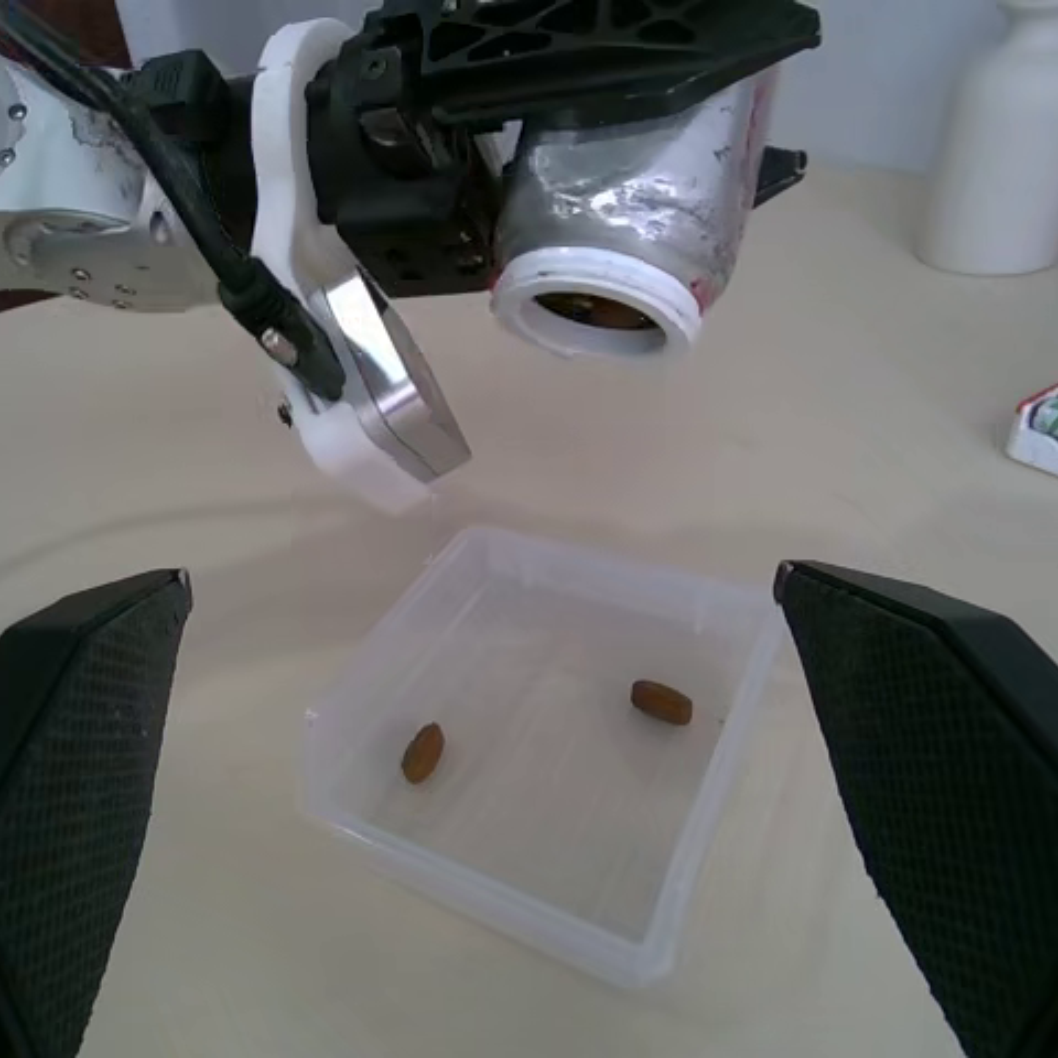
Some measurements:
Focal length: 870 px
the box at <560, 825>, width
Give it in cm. 11.9 cm
